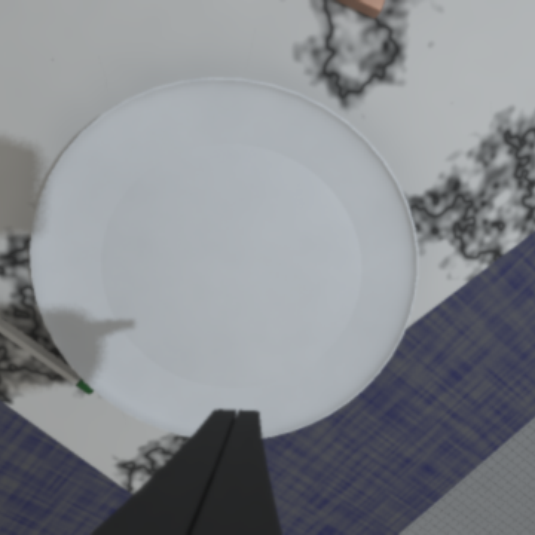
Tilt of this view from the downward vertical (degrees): 18
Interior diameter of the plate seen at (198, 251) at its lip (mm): 227
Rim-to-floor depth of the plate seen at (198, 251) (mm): 15
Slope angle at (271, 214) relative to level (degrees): 0
